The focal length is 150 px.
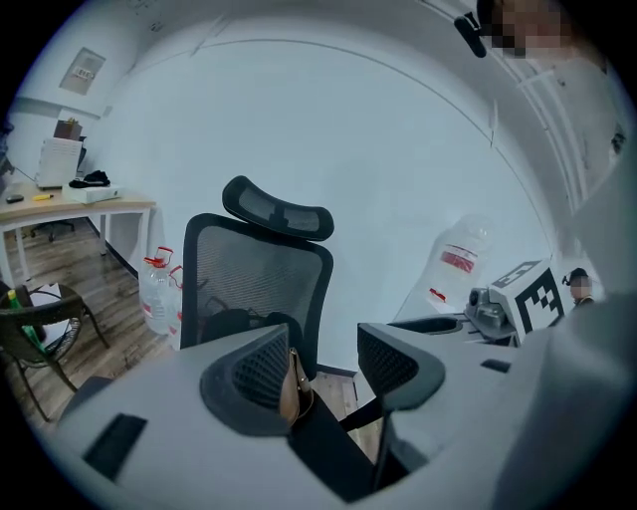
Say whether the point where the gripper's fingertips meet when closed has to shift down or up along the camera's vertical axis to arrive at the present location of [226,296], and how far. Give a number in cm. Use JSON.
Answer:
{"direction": "down", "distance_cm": 7.0}

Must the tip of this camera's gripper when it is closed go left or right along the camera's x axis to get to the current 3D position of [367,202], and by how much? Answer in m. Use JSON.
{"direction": "right", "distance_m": 0.230}

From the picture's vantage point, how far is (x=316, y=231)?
0.491m

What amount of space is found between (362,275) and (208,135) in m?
1.187

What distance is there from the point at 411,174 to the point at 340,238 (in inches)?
20.42

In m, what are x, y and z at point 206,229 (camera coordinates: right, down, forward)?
(-0.354, -0.075, 0.402)

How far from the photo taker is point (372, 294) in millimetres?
815

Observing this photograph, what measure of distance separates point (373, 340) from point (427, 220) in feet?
2.947

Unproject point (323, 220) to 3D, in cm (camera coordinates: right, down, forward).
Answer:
(1.4, -11.2, 50.2)

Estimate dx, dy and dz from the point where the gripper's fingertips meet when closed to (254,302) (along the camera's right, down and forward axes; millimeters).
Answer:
(-206, 94, 311)

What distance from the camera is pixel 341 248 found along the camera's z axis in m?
0.756

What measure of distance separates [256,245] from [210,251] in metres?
0.151

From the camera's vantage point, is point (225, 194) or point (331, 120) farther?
point (331, 120)

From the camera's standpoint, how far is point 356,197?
704mm

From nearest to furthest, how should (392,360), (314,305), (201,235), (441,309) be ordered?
(392,360), (201,235), (314,305), (441,309)

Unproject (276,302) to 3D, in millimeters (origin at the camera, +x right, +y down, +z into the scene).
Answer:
(-140, 157, 459)

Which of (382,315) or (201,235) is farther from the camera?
(382,315)

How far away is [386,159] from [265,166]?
0.616 m

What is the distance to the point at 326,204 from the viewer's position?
0.710 metres

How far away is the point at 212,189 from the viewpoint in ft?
2.208

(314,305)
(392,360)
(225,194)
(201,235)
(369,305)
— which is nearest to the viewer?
(392,360)

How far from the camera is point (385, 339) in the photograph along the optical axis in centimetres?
6.5

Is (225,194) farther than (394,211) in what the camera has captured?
No

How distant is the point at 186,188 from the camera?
0.661 m

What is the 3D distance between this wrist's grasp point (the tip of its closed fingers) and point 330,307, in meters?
0.758

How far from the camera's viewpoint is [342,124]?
621 mm

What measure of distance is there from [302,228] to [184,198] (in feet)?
2.592
